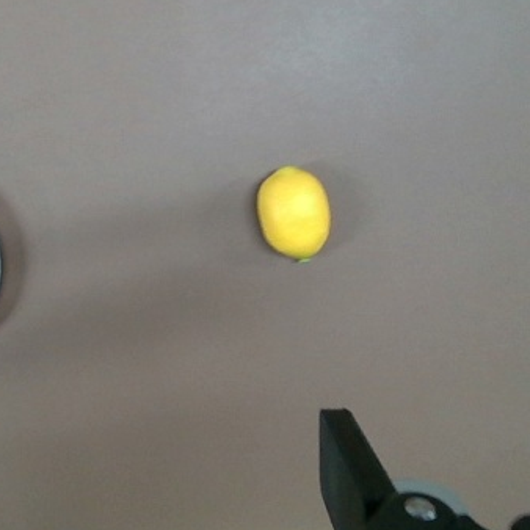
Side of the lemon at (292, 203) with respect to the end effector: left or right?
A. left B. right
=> B. right
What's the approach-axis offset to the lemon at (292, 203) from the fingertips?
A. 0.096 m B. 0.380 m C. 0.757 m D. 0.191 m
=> B. 0.380 m
